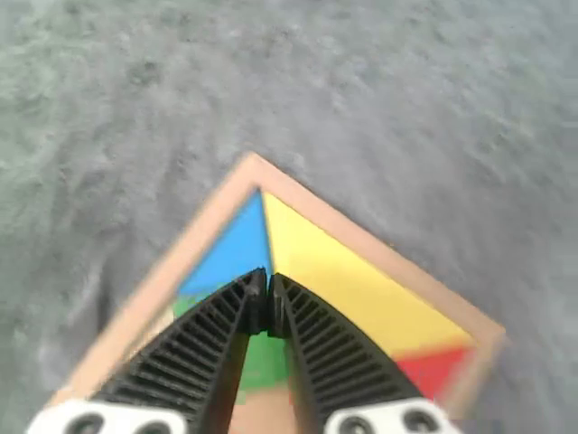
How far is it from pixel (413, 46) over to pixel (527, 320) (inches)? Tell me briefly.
The Euclidean distance from pixel (413, 46) to pixel (527, 320) measures 4.9 inches.

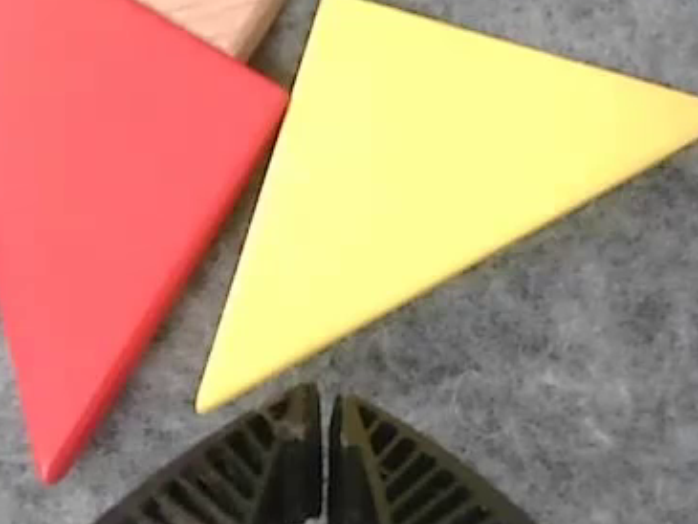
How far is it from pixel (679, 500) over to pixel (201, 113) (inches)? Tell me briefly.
The Euclidean distance from pixel (679, 500) to pixel (201, 113) measures 3.7 inches.

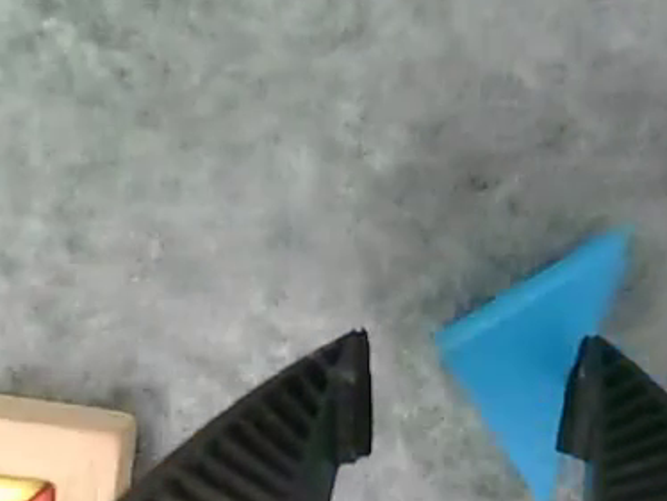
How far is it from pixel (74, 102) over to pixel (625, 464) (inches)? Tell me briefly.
The Euclidean distance from pixel (74, 102) to pixel (625, 464) measures 3.9 inches.

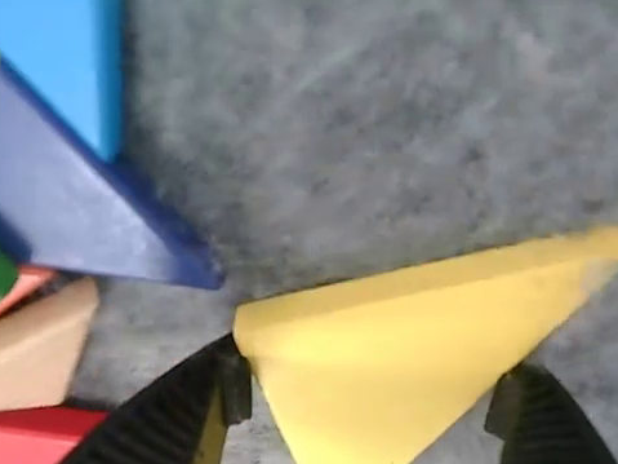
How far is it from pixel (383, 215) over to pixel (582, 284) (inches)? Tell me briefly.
The Euclidean distance from pixel (383, 215) to pixel (582, 284) measures 1.4 inches.

